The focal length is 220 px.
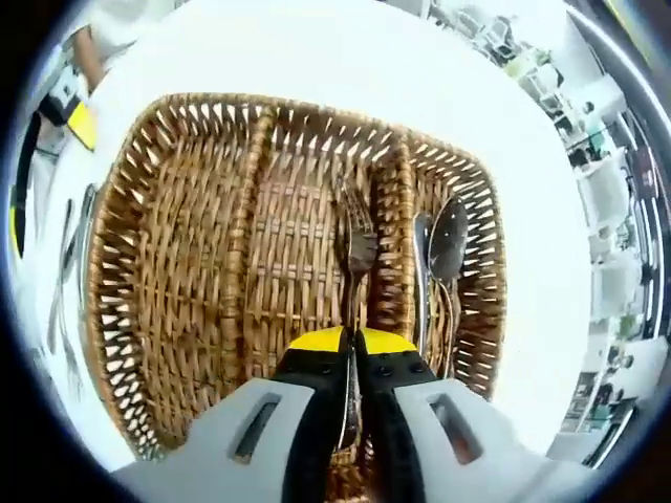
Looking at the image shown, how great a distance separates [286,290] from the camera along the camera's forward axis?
125 millimetres

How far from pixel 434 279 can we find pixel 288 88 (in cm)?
19.8

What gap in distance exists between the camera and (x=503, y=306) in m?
0.12

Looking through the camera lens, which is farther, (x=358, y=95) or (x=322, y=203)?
(x=358, y=95)

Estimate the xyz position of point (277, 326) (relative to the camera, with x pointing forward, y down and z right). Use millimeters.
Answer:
(119, 53, -42)

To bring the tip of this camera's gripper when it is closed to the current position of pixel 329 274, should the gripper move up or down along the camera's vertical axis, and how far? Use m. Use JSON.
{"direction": "up", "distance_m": 0.032}

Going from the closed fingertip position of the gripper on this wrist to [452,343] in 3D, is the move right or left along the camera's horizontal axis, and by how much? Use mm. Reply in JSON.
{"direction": "right", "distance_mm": 74}

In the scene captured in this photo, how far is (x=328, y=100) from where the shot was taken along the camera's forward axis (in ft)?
0.55

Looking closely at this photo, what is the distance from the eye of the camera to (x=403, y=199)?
0.395 ft

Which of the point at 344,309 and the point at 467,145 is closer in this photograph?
the point at 344,309

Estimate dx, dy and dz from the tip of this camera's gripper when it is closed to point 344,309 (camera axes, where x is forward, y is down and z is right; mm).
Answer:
(5, -10, -13)

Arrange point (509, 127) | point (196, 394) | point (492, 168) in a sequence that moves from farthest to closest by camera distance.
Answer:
point (509, 127) > point (492, 168) > point (196, 394)

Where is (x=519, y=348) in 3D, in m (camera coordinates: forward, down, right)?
(0.182, 0.136, 0.208)

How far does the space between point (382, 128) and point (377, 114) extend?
69 millimetres

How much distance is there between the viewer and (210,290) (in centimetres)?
11.1

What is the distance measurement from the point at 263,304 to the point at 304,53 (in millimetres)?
242

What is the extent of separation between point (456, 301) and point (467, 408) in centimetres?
12.7

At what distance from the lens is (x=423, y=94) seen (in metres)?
0.21

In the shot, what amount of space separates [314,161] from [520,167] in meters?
0.32

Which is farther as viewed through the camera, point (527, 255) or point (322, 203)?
point (527, 255)

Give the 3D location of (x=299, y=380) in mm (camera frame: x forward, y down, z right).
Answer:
(62, 49, -16)

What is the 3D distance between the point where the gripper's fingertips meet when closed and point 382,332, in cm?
2.3

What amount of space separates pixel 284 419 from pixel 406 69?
328 mm

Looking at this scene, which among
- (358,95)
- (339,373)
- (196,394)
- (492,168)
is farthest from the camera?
(492,168)

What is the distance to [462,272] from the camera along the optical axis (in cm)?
16.4

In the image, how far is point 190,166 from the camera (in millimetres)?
119

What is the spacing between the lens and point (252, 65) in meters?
0.15
